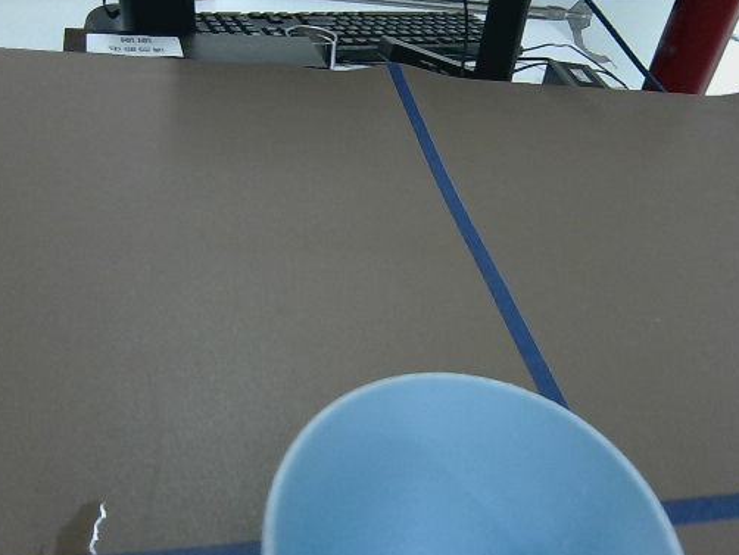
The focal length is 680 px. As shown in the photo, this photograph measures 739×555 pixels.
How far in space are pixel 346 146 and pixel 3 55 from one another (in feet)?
0.814

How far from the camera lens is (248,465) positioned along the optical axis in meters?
0.237

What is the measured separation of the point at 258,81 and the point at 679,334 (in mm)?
331

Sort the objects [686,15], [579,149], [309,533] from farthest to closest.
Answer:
1. [686,15]
2. [579,149]
3. [309,533]

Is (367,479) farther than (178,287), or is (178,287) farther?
(178,287)

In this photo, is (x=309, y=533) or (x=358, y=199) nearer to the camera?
(x=309, y=533)

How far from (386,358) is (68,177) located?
202mm

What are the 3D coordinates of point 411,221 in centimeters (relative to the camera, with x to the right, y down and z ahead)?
(2.3, -3.1, 37.5)

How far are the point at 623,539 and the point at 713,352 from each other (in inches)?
7.79

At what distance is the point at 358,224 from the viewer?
0.365 m

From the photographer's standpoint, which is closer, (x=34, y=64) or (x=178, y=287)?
(x=178, y=287)

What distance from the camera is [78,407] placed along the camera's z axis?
0.247 m

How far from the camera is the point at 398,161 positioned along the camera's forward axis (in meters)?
0.428

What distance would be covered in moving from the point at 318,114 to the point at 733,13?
444 millimetres

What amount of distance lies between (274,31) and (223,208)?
440 millimetres

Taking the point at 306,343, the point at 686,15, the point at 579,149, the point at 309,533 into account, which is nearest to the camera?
the point at 309,533

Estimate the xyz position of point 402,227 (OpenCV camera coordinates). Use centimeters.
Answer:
(1.8, -2.7, 37.0)

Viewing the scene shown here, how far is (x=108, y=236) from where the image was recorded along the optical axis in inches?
12.88

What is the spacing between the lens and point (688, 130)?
0.534 metres

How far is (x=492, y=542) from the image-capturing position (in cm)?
18.4

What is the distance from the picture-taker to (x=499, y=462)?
0.178 m

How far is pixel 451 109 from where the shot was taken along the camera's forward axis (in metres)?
0.504

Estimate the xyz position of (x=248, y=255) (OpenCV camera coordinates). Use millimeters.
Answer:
(-59, -11, 331)
